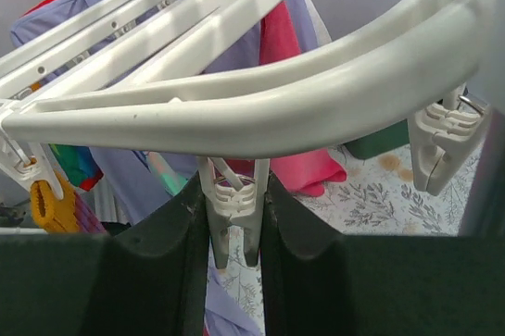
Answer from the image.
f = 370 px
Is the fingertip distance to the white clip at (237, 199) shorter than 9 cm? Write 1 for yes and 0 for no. 1
